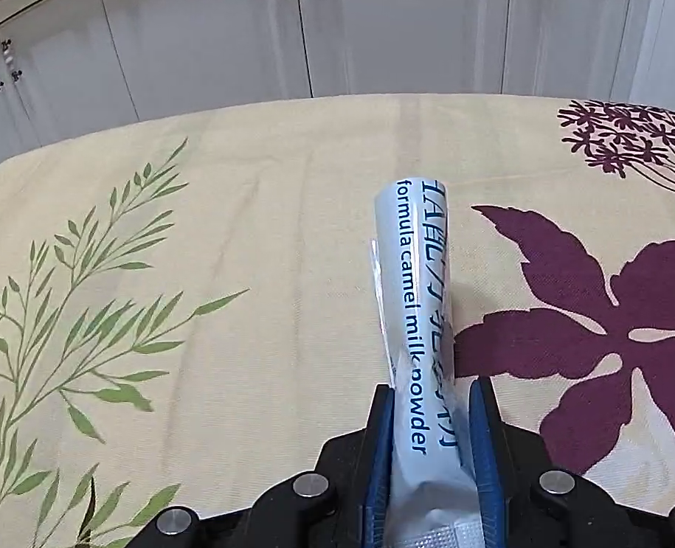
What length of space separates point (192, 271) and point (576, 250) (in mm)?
158

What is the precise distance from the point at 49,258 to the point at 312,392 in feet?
0.584

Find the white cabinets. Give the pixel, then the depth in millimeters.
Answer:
(397,5), 817 millimeters

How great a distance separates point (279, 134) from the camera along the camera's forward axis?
0.826 feet

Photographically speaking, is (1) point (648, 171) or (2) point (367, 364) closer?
(2) point (367, 364)

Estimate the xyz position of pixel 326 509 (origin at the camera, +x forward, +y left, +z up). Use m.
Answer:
(0.073, 0.004, -0.041)

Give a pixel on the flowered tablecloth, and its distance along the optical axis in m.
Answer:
(205, 234), 0.202 m

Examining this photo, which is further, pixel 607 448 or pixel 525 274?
pixel 525 274

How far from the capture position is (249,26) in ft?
2.785

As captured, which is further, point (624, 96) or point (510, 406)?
point (624, 96)

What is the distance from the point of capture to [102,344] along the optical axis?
16.8 cm

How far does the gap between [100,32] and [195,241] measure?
95.9 cm

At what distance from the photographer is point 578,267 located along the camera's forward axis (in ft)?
0.509

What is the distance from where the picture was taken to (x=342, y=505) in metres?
0.074

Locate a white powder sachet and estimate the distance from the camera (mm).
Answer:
(419, 322), 105 mm

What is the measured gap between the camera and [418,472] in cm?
9.0

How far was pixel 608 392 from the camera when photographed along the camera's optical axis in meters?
0.119

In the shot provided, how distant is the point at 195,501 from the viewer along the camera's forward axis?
0.393ft

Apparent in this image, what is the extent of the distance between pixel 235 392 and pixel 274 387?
0.045 ft

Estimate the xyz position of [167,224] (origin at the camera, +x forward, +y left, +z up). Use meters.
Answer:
(0.213, 0.085, 0.024)
